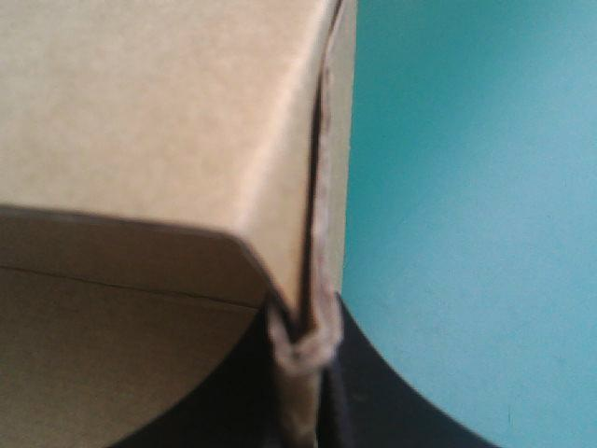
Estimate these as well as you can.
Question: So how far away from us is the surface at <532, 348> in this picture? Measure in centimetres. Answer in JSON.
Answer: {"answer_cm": 22.7}

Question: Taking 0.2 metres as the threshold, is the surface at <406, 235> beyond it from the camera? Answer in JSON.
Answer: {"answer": true}

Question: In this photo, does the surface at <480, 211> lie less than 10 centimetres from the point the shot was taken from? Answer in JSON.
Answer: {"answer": false}

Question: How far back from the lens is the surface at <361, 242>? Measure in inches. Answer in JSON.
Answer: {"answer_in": 10.4}

